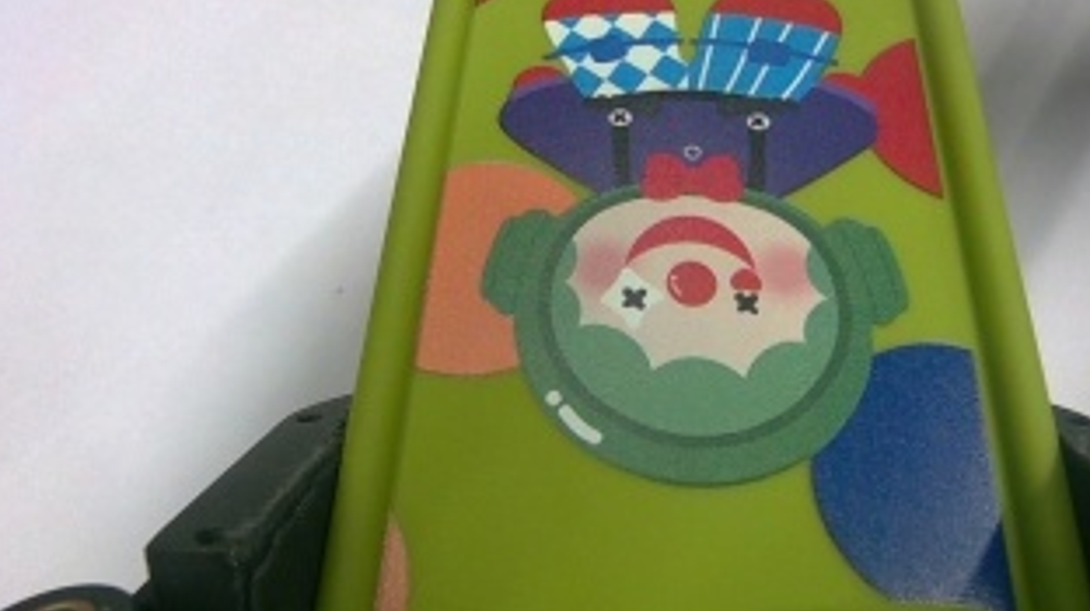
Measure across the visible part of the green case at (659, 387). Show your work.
True size ≈ 6.9 cm
Edges: (358, 387), (1042, 387)
Size in the image = 1042 − 358 = 684 px
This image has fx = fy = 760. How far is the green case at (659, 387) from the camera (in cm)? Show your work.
Distance = focal length × true size / size in the image = 760 × 6.9 / 684 = 7.7 cm
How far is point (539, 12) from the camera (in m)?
0.098
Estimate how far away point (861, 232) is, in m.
0.084
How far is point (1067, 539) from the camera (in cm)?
7.1
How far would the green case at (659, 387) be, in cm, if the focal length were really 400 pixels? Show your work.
Distance = focal length × true size / size in the image = 400 × 6.9 / 684 = 4.0 cm
